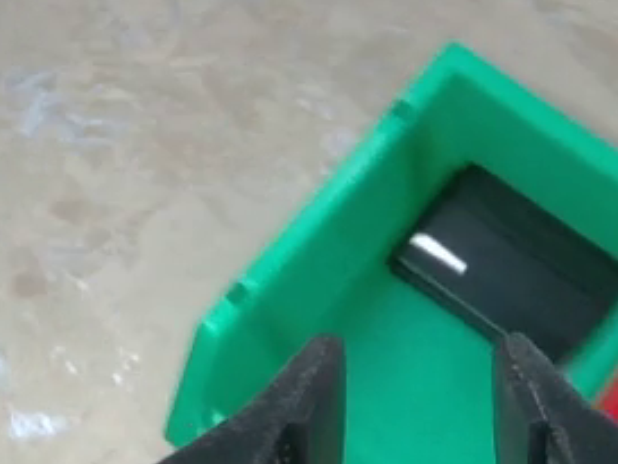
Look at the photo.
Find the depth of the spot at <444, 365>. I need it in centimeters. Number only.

36.6

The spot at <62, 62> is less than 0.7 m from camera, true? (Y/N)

Y.

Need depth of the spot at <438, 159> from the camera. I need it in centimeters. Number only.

36.5

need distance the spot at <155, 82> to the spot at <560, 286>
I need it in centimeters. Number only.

21.2

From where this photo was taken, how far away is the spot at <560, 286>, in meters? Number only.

0.358

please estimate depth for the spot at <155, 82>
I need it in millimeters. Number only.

434

